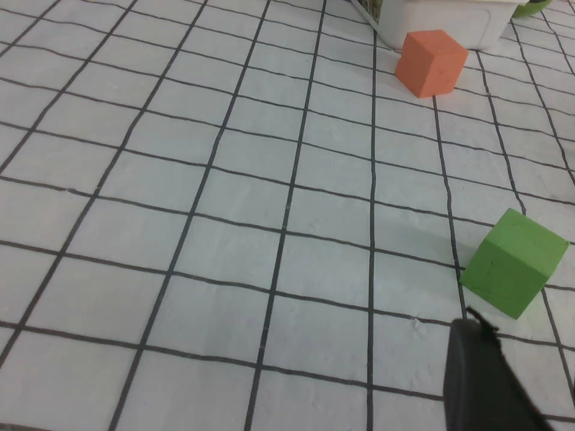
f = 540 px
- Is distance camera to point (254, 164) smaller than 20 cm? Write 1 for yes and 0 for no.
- 0
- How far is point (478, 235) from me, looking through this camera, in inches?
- 12.4 in
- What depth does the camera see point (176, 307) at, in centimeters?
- 24.7 cm
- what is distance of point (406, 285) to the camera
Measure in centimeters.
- 27.8 cm
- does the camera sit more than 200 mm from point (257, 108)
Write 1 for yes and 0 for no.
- 1
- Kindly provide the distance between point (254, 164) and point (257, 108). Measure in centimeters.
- 5.9 cm
